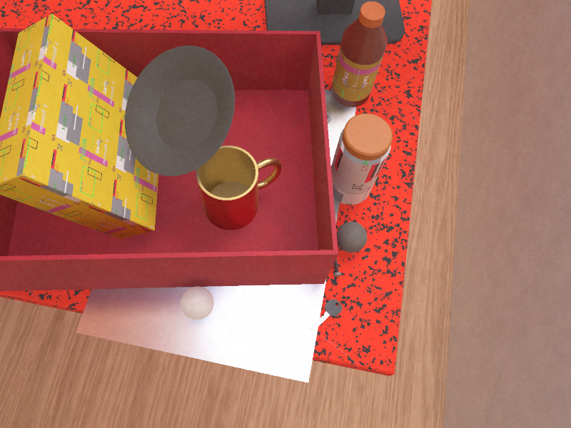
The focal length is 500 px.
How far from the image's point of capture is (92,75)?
0.58 m

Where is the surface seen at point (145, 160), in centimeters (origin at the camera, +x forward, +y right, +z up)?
(59.6, -16.6, 6.3)

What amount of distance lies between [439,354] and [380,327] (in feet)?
2.86

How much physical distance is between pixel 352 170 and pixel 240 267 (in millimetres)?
173

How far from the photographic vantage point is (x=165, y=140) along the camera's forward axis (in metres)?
0.61

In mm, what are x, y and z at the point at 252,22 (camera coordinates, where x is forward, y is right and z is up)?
(799, -53, 305)

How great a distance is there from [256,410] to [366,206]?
0.84 metres

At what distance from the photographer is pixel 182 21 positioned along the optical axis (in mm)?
792

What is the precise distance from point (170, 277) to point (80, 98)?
225 millimetres

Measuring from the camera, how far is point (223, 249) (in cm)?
64.6

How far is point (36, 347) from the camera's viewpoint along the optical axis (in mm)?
1348

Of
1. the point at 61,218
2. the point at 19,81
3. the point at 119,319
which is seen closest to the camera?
the point at 19,81

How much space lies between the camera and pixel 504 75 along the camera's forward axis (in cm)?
138.4

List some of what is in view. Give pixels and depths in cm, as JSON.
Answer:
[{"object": "ball", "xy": [197, 303], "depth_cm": 58.1}, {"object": "plate", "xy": [179, 110], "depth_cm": 60.3}, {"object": "box", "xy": [72, 134], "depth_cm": 53.8}, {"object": "key", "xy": [328, 312], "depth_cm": 62.1}]

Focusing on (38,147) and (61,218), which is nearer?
(38,147)

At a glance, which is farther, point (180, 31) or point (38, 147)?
point (180, 31)

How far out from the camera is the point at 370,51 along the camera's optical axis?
2.098 ft

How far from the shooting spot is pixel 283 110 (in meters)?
0.73
